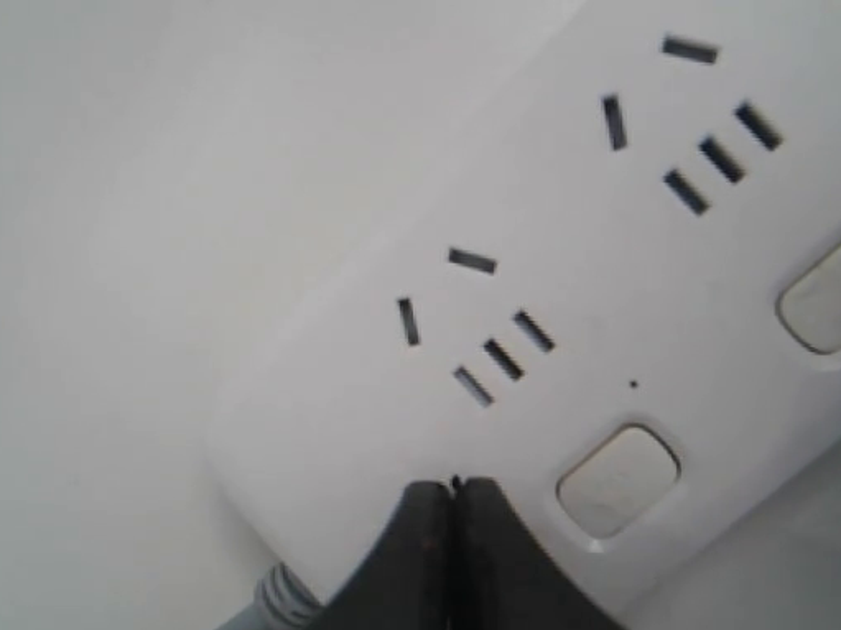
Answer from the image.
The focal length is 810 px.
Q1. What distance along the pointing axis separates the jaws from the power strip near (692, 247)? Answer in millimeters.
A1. 8 millimeters

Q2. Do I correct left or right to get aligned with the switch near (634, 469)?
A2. Right

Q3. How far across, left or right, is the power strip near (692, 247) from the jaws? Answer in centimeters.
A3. Right: 3.2 centimeters

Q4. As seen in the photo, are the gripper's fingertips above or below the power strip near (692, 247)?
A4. Below

